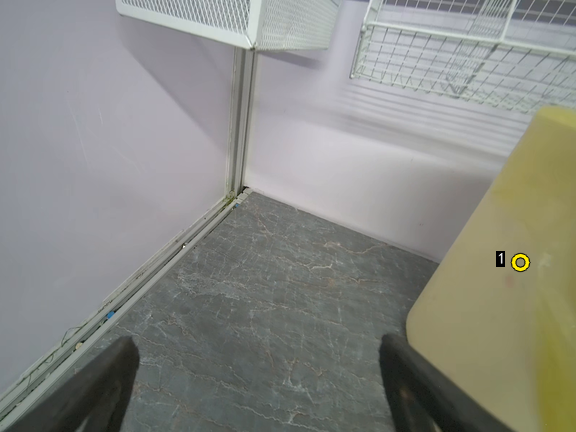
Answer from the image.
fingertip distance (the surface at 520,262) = 218 mm.
